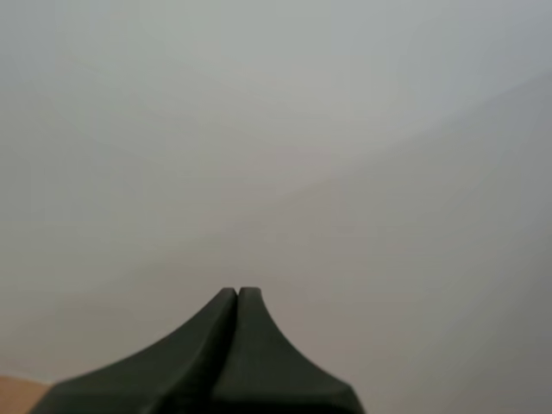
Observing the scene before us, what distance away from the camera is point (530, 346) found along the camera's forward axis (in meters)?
0.428

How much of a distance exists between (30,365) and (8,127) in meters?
0.305

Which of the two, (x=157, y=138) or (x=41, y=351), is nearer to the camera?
(x=157, y=138)

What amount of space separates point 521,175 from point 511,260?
10.6cm

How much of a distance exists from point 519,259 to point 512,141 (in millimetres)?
147

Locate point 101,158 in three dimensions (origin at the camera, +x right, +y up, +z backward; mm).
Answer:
(-212, 62, -397)

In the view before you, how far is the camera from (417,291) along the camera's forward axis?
1.380 ft

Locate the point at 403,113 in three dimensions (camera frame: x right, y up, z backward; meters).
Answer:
(0.144, 0.112, -0.383)

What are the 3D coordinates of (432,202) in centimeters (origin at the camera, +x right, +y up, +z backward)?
(18.7, 1.0, -40.3)

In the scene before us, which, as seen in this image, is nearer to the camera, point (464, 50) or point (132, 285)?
point (464, 50)

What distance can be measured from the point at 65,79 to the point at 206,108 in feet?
0.549

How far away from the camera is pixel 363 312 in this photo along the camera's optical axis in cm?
42.4

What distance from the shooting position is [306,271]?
416 mm

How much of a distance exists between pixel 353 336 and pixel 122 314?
0.970 feet

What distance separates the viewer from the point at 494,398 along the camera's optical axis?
43.4 centimetres

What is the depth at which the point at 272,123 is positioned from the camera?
387 mm

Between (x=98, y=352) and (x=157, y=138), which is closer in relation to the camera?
(x=157, y=138)

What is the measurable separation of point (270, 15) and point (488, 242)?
0.374 m

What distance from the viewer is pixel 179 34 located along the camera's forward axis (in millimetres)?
370

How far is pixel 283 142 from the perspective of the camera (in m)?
0.390

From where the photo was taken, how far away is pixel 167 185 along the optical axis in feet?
1.314
